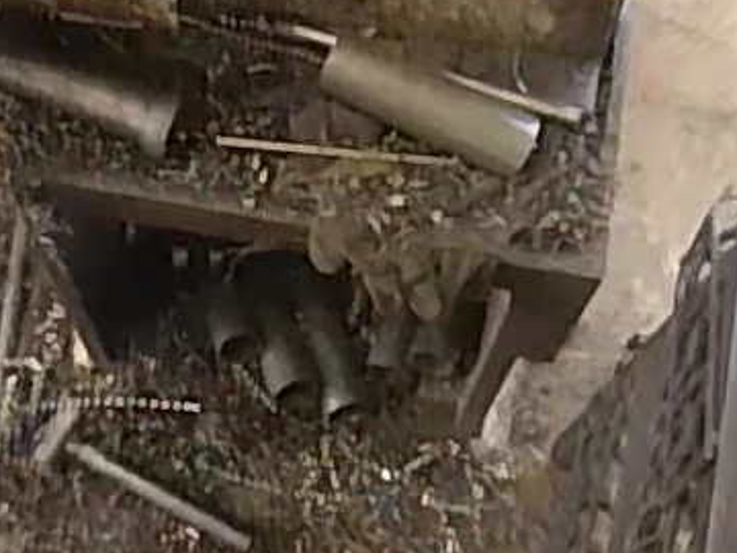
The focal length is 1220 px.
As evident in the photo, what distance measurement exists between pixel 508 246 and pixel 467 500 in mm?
532

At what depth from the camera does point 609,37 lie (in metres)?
0.941

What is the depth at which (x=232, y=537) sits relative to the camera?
136.5 cm

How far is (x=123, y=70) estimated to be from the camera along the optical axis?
0.996 metres

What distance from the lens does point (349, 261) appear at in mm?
939

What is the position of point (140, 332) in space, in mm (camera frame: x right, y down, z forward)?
(-262, 65, 1385)

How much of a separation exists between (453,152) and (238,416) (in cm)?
54.8

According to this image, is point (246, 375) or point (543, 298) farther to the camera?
point (246, 375)

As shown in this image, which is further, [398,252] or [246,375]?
[246,375]

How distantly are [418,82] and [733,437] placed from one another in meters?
0.334

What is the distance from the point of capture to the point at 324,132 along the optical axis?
3.091ft

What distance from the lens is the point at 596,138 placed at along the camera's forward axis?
96.4cm

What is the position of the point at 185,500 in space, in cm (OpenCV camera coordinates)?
(-20.7, 25.2, 137.1)

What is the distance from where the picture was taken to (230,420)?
1377 mm

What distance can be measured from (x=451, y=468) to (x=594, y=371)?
221 mm

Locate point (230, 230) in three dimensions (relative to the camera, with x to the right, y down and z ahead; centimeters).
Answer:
(-10.9, -3.6, 95.2)

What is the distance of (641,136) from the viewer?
1595 millimetres

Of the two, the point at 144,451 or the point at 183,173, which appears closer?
the point at 183,173

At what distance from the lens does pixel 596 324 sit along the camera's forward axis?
4.985ft

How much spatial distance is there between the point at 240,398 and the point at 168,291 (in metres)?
0.151

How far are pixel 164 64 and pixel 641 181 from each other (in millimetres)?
809
